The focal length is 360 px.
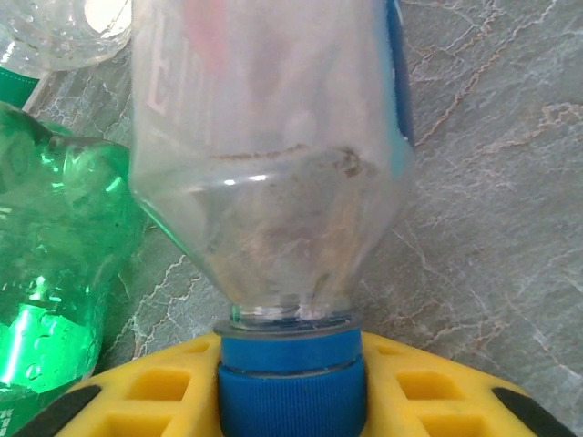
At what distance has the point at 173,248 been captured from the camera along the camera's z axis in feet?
0.404

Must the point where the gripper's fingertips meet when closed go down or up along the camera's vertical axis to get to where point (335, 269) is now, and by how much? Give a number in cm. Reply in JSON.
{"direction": "up", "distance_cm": 2.4}

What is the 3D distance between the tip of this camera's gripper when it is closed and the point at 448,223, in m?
0.052

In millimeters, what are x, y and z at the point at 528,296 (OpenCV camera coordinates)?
(57, 20, 86)

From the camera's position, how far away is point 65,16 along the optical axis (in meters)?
0.123

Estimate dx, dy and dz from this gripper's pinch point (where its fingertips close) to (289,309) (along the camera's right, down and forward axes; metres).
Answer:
(-0.002, -0.017, -0.025)

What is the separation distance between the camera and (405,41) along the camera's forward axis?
0.342 ft

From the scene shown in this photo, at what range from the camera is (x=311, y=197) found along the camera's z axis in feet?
0.212

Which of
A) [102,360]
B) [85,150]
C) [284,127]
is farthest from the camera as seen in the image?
[102,360]

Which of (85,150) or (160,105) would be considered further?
(85,150)

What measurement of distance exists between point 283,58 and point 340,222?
0.032 meters

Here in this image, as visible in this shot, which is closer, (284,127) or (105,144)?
(284,127)

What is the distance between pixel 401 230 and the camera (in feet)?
0.323

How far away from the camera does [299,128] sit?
0.211 feet

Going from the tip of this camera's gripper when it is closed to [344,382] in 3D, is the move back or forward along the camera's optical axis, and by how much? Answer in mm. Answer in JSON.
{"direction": "back", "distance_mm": 27}

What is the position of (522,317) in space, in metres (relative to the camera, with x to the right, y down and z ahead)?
(0.055, 0.025, 0.086)

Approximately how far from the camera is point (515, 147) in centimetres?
9.1

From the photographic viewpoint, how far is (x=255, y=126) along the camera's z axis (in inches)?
2.53

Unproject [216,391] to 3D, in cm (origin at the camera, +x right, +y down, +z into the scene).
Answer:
(-1.5, 3.3, 6.7)

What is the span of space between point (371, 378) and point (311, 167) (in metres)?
0.043

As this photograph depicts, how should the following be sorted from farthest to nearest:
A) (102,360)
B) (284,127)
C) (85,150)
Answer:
(102,360), (85,150), (284,127)

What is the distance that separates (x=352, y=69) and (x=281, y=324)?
0.051 metres

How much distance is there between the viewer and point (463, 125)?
0.096 m

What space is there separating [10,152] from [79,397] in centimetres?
5.7

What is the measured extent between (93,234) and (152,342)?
0.157 ft

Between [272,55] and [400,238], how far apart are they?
0.193 ft
